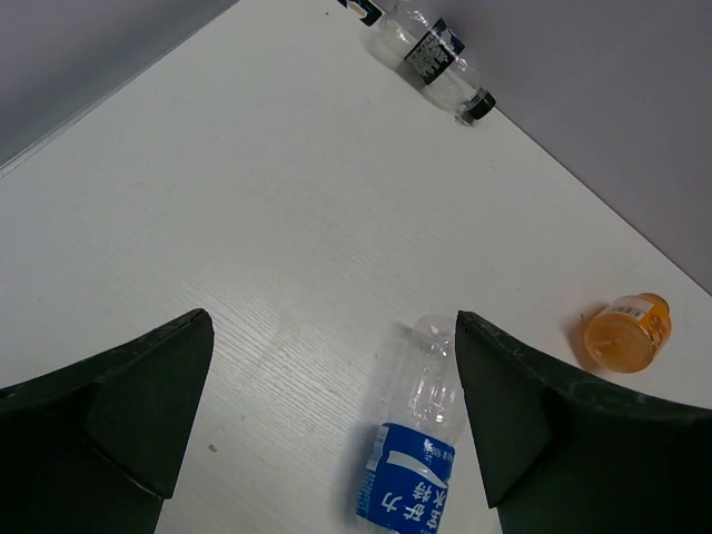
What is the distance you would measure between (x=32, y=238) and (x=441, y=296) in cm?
34.6

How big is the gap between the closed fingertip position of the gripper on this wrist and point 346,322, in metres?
0.239

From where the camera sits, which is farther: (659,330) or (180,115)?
(659,330)

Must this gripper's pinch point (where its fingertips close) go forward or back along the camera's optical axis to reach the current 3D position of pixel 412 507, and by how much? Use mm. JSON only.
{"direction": "forward", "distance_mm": 146}

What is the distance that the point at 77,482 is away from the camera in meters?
0.077

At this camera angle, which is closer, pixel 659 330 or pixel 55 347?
pixel 55 347

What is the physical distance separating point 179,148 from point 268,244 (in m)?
0.115

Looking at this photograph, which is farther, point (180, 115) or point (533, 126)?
point (533, 126)

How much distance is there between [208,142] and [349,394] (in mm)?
255

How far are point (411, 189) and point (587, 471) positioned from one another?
1.338 ft

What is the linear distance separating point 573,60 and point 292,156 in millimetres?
311

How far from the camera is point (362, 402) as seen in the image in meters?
0.370

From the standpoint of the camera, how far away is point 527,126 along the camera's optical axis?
1.752 feet

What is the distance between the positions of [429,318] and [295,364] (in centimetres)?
13.7

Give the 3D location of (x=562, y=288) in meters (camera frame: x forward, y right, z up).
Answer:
(0.486, 0.240, -0.020)

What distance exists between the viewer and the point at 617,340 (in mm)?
434

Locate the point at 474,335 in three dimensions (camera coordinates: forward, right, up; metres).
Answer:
(0.126, 0.037, -0.018)

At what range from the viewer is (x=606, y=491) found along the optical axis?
6.2 centimetres

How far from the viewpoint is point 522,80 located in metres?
0.495

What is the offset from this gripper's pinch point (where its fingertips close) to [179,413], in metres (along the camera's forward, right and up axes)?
(-0.028, -0.042, -0.023)

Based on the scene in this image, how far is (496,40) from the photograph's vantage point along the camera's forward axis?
477 mm

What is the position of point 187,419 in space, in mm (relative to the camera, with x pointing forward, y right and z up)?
(127, -47, -44)

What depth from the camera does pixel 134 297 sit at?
333mm

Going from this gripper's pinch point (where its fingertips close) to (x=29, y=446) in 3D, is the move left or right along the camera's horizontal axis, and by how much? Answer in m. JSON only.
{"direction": "left", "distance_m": 0.043}

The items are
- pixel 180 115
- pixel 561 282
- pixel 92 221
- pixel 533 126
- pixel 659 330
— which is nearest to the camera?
pixel 92 221

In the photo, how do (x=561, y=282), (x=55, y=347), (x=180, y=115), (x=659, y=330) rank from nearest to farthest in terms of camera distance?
(x=55, y=347) < (x=180, y=115) < (x=659, y=330) < (x=561, y=282)

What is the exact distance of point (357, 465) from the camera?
1.155 feet
